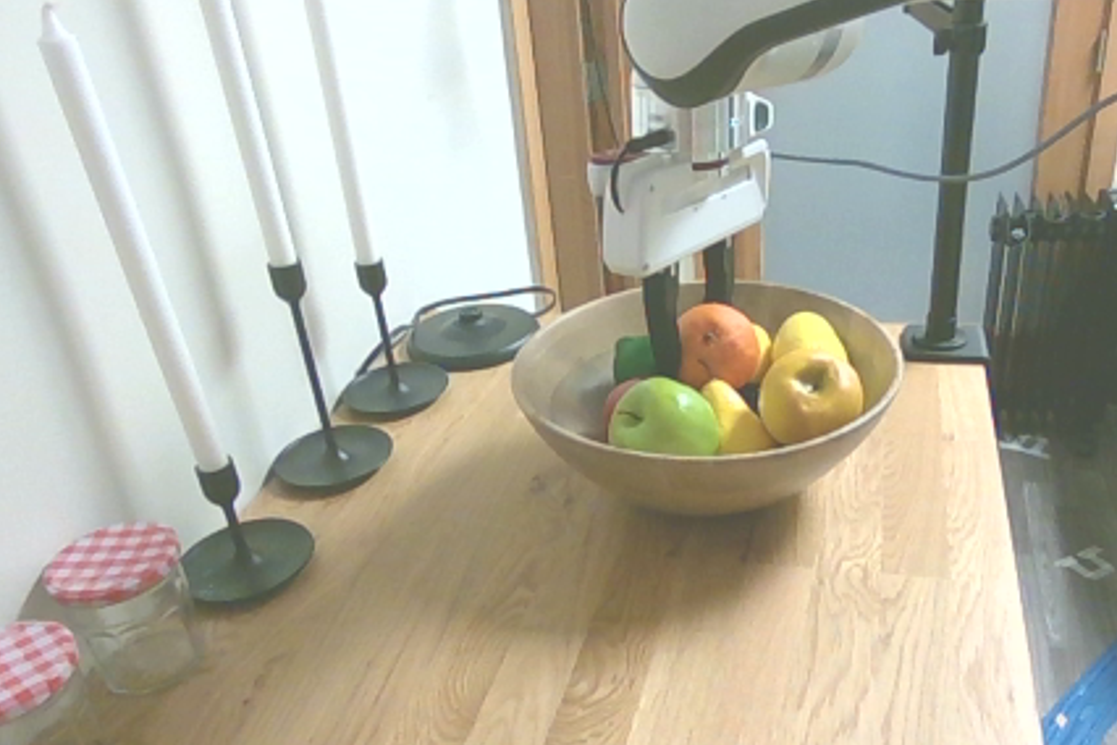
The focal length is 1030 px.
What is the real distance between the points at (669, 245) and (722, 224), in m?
0.079
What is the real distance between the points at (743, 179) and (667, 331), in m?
0.144
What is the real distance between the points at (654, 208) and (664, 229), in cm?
2.3
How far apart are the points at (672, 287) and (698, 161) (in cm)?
9.6
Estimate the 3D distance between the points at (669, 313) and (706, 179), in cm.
10.6
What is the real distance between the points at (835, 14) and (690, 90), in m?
0.102
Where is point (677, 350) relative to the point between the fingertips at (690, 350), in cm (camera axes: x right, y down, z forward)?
-1.3, 0.3, -4.3
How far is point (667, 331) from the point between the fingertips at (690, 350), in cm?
5.9
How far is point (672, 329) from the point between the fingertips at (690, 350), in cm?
6.0
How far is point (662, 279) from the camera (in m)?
0.781
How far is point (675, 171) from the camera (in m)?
0.750
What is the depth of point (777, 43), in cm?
58.5
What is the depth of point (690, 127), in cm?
74.4
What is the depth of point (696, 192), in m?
0.786
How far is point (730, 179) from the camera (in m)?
0.826
